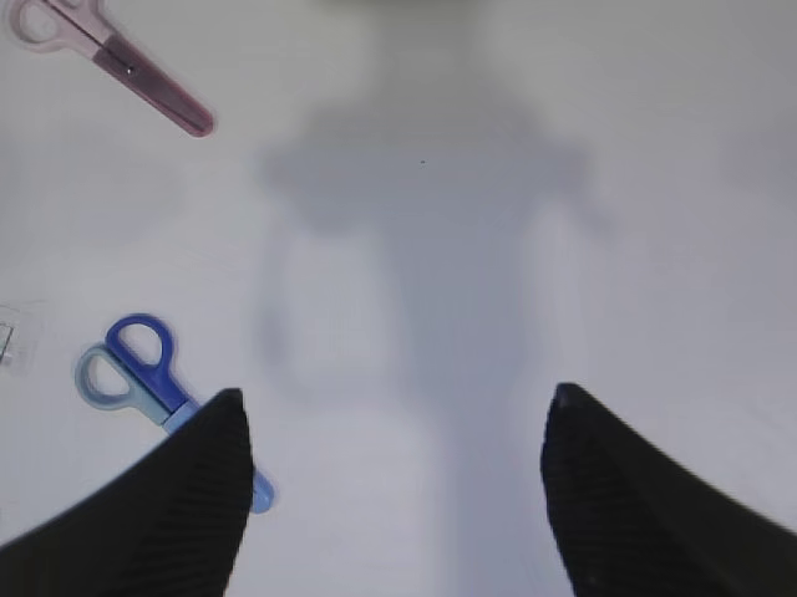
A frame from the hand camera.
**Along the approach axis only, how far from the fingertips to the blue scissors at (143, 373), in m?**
0.169m.

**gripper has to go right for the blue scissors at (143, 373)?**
No.

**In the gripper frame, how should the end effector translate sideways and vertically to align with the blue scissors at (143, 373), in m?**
0.126m to the left, 0.103m down.

